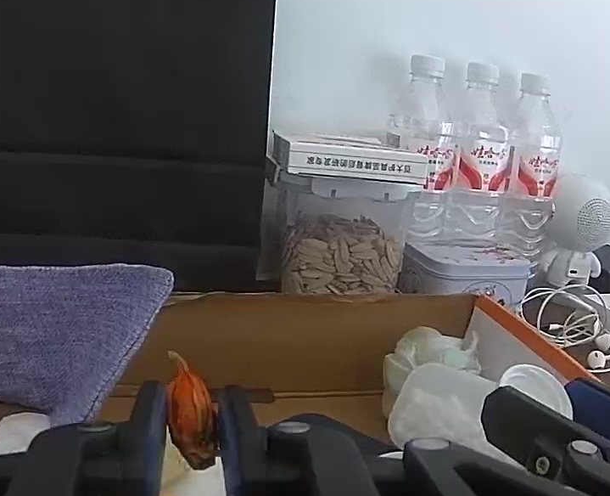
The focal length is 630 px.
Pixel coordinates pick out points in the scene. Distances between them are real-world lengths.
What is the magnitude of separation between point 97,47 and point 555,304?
0.470 m

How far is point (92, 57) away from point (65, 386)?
247 millimetres

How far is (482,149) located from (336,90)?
0.491 feet

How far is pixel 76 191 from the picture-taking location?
451 millimetres

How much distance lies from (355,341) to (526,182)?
1.028ft

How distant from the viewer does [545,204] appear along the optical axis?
618mm

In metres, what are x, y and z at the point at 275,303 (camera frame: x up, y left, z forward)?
(-0.032, 0.017, 0.370)

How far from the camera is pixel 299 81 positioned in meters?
0.576

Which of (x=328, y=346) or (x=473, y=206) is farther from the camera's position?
(x=473, y=206)

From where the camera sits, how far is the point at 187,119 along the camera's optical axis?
1.487 ft

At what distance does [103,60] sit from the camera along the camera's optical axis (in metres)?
0.432

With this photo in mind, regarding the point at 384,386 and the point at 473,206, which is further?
the point at 473,206

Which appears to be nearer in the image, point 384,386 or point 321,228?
point 384,386

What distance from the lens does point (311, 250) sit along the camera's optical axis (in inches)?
19.54

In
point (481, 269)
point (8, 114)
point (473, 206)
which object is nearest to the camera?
point (8, 114)

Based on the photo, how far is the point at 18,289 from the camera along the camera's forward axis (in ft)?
0.961

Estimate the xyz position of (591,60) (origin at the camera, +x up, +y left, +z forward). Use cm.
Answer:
(20.5, -33.1, 64.5)

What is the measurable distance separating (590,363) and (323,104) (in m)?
0.334

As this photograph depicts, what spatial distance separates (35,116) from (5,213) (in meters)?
0.078

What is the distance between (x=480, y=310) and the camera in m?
0.402

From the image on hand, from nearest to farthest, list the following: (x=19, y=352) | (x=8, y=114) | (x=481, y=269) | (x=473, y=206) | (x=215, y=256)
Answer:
(x=19, y=352), (x=8, y=114), (x=215, y=256), (x=481, y=269), (x=473, y=206)

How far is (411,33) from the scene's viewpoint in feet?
1.932

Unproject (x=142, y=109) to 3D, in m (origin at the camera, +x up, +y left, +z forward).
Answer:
(0.102, 0.117, 0.446)
